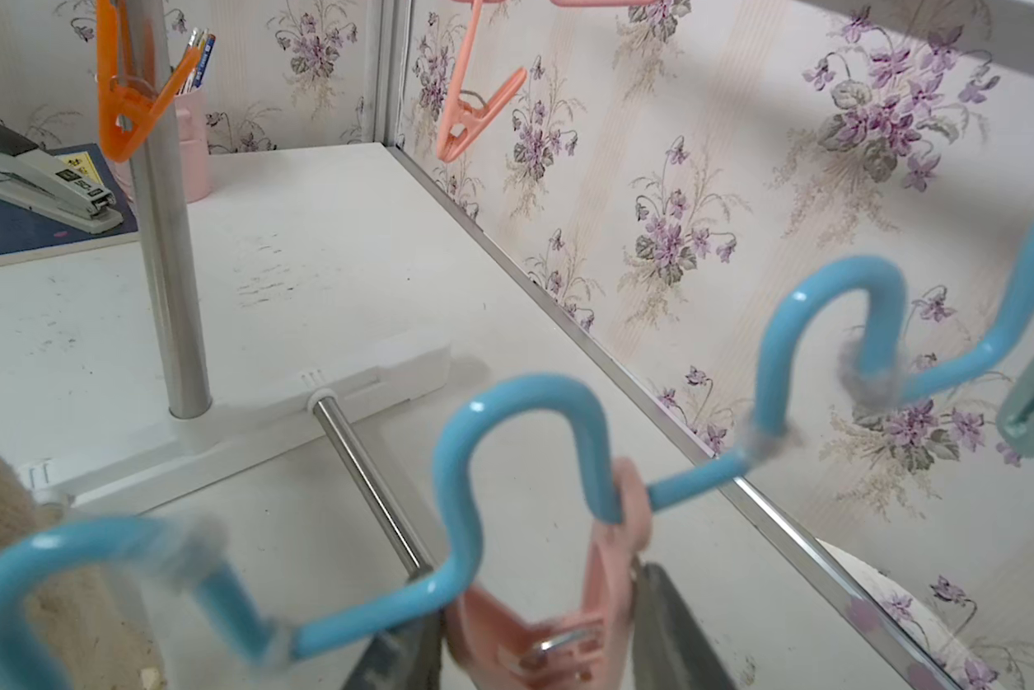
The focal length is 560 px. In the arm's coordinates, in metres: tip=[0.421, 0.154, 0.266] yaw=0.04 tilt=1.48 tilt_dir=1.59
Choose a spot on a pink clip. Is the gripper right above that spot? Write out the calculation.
Pink clip: at (554, 642)
Spot straight below the gripper: (514, 637)
Offset right in the picture ≈ 0.008 m
Offset up in the picture ≈ 0.000 m
Picture right, in the arm's axes = (cos(yaw), sin(yaw)) = (cos(0.04), sin(0.04)) = (0.999, 0.040)
Picture up, in the arm's axes = (-sin(yaw), cos(yaw)) = (-0.040, 0.999)
Move = offset right × picture right + offset up × picture up = 0.008 × (0.999, 0.040) + 0.000 × (-0.040, 0.999) = (0.008, 0.000) m
Target = tip + move = (0.421, 0.154) + (0.008, 0.000) = (0.429, 0.154) m
Distance to move = √(0.008² + 0.000²) = 0.008 m
Lined up (within 0.02 m)? 0.008 < 0.02, so yes
